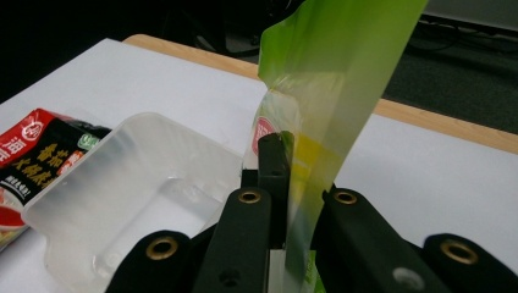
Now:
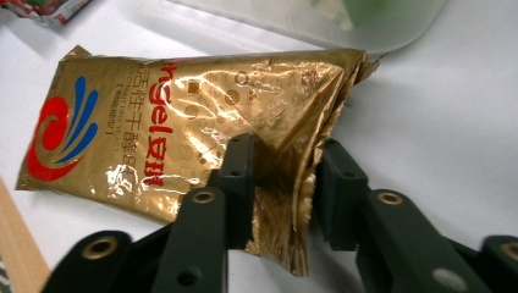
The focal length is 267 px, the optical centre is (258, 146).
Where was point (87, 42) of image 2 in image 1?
out of view
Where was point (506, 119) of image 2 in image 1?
out of view
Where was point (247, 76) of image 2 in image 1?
out of view
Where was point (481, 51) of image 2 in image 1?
out of view
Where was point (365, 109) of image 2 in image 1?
out of view
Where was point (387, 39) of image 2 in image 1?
out of view
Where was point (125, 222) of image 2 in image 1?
out of view
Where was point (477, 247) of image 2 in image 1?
on the gripper
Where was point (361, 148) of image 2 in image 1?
out of view
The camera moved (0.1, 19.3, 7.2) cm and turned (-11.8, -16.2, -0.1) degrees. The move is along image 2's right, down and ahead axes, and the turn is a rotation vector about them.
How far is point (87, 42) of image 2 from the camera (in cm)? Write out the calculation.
In image 1: out of view, so can't triangulate
Estimated depth ≈ 23.4 cm
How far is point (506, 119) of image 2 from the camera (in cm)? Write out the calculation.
In image 1: out of view, so can't triangulate
Estimated depth ≈ 9.7 cm
